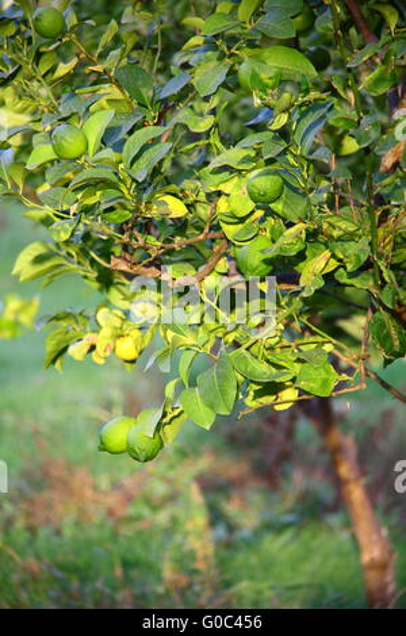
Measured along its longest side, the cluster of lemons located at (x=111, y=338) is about 0.4 feet.
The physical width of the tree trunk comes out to 0.2 feet.
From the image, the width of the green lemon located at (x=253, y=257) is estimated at 0.2 feet.
